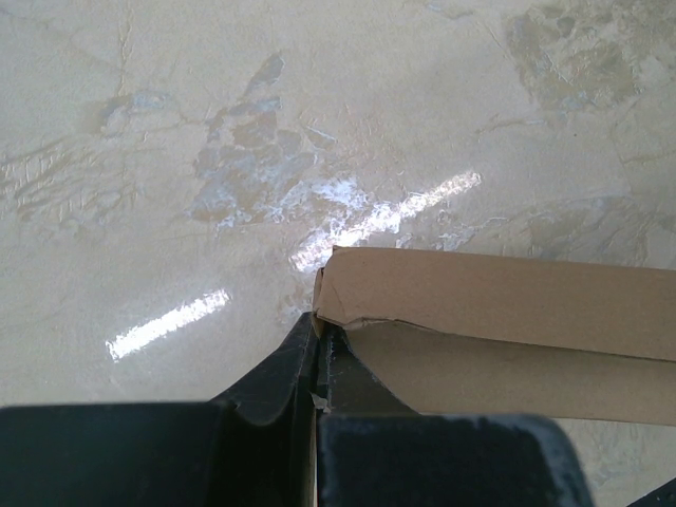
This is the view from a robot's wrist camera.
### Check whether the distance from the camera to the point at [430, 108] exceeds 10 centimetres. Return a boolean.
true

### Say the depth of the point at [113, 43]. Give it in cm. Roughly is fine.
26 centimetres

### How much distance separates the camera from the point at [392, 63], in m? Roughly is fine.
0.26 metres

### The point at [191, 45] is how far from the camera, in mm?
259 millimetres

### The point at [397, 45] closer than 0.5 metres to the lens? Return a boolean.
true

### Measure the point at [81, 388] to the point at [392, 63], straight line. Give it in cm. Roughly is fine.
27 centimetres

